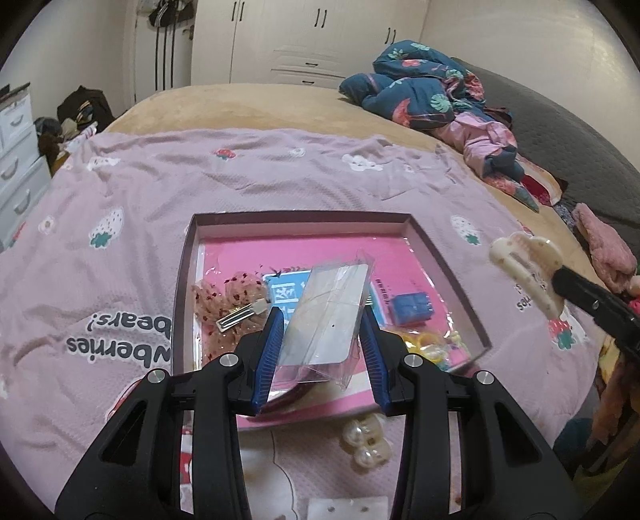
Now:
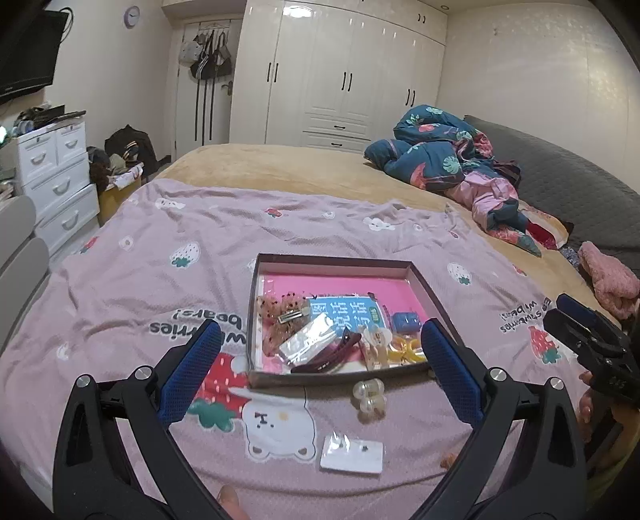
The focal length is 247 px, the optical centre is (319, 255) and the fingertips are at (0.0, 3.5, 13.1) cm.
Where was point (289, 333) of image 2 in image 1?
[236, 344]
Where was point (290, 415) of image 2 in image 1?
[254, 475]
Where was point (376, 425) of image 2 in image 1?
[378, 473]
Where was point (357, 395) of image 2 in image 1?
[350, 441]
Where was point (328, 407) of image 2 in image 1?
[308, 456]
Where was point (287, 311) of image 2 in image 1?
[231, 309]
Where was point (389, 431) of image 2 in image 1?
[395, 476]
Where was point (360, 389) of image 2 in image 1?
[354, 432]
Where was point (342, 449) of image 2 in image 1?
[333, 513]
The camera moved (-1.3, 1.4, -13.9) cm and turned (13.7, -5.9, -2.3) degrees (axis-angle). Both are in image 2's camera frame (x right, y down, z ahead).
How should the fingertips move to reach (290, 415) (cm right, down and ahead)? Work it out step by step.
In image 1: (254, 475)
Lens distortion: too large to triangulate
Depth by eye ≈ 22.7 cm
Right of the camera ≈ -3.2 cm
Down from the camera ≈ 17.5 cm
From the fingertips = (right, down, depth) - fingertips = (-3.2, 17.5, 22.7) - (0.0, 3.5, 13.1) = (-3.2, 14.0, 9.6) cm
Would the fingertips close on that exact spot? no
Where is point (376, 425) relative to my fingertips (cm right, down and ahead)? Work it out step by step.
In image 1: (378, 473)
Lens distortion: too large to triangulate
Depth by eye ≈ 22.6 cm
Right of the camera ≈ 6.5 cm
Down from the camera ≈ 19.4 cm
From the fingertips = (right, down, depth) - fingertips = (6.5, 19.4, 22.6) - (0.0, 3.5, 13.1) = (6.5, 15.9, 9.5) cm
Would the fingertips close on that exact spot? no
